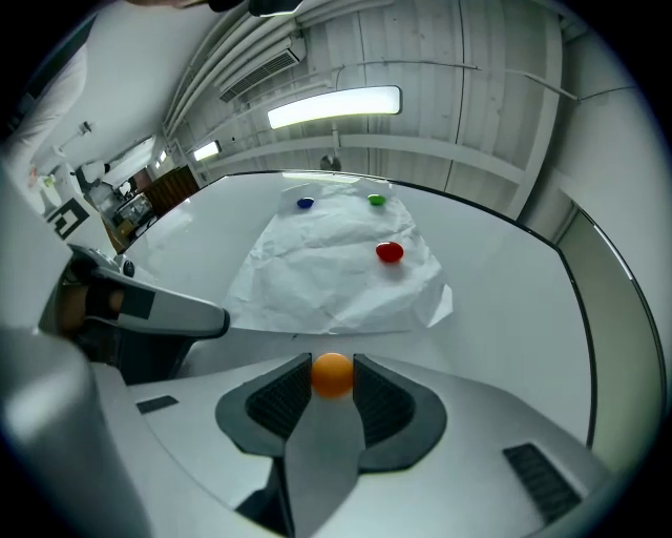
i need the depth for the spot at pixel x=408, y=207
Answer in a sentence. The z-distance from the camera to the spot at pixel x=408, y=207 is 0.246 meters.
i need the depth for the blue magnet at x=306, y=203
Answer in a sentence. The z-distance from the camera to the blue magnet at x=306, y=203 is 0.258 meters.
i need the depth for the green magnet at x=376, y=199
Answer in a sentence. The z-distance from the camera to the green magnet at x=376, y=199 is 0.247 meters.
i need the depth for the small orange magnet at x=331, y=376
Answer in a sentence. The z-distance from the camera to the small orange magnet at x=331, y=376 is 0.096 meters.
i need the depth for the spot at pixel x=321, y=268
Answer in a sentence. The z-distance from the camera to the spot at pixel x=321, y=268 is 0.170 meters.
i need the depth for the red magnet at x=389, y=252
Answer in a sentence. The z-distance from the camera to the red magnet at x=389, y=252 is 0.165 meters.
